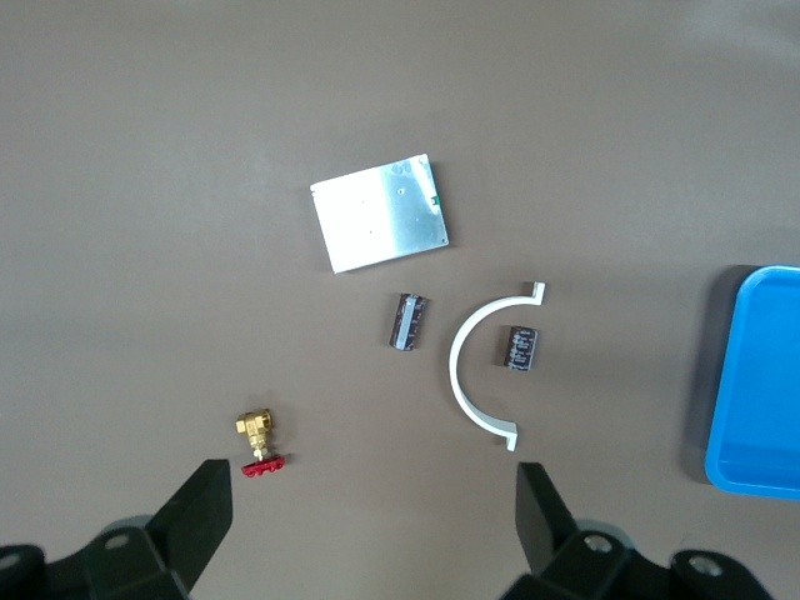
forward reach from the gripper tips to the white curved bracket = 39.4 cm
TCP lateral offset to the white curved bracket = 12.4 cm to the right
